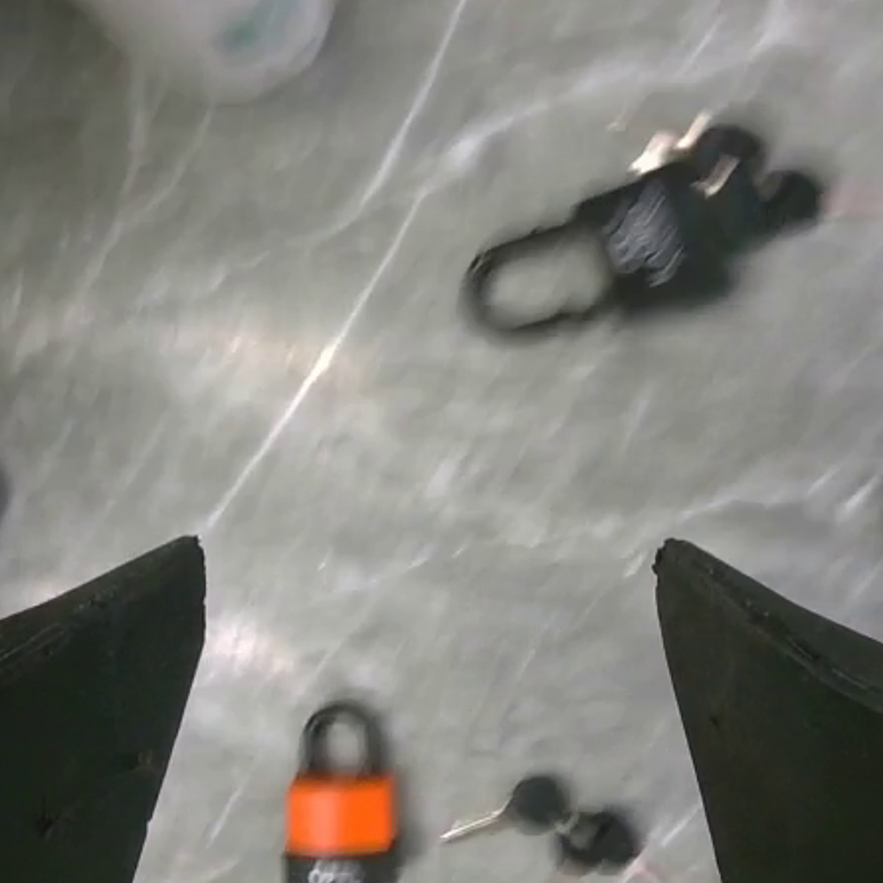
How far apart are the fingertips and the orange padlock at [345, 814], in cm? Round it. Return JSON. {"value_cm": 20}
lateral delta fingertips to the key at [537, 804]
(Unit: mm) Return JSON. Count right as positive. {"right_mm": 38}
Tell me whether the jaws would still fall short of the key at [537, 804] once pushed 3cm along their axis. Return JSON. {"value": false}
